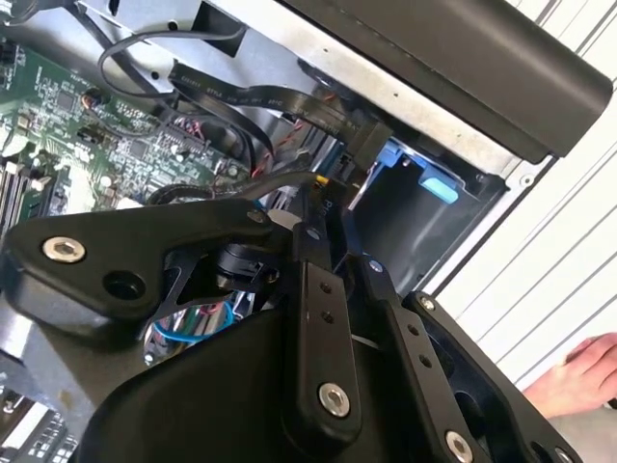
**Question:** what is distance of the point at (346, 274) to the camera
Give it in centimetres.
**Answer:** 12.7 centimeters

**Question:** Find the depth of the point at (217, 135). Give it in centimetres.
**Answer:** 29.4 centimeters

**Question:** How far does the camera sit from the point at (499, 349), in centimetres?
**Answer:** 39.4 centimeters

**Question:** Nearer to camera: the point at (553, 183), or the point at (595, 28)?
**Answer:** the point at (595, 28)

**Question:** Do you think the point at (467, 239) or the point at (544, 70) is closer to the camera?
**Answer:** the point at (544, 70)

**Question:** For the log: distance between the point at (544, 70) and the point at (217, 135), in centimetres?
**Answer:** 22.3 centimeters

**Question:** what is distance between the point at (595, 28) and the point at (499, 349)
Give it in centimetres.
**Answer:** 29.6 centimeters

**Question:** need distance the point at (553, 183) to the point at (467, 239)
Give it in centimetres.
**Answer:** 21.1 centimeters

